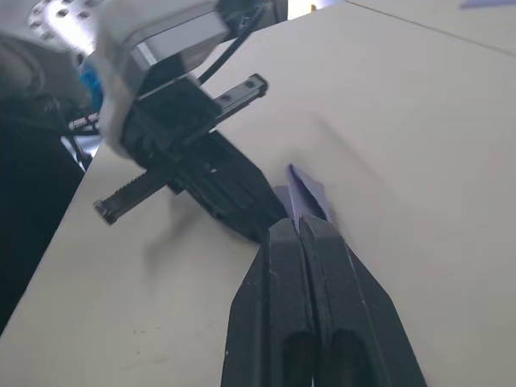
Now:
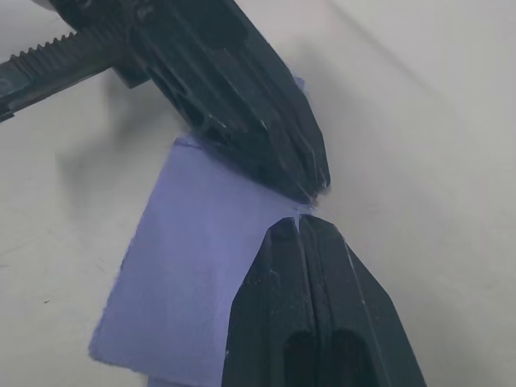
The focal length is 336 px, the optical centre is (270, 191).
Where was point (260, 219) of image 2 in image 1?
hidden
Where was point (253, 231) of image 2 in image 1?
hidden
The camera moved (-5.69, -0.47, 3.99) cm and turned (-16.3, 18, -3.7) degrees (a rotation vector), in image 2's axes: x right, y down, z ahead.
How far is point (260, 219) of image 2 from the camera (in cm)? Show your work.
Match in image 1: hidden, so can't triangulate
Depth by eye ≈ 10.5 cm
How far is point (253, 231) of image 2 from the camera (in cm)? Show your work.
Match in image 1: hidden, so can't triangulate
Depth by eye ≈ 10.2 cm
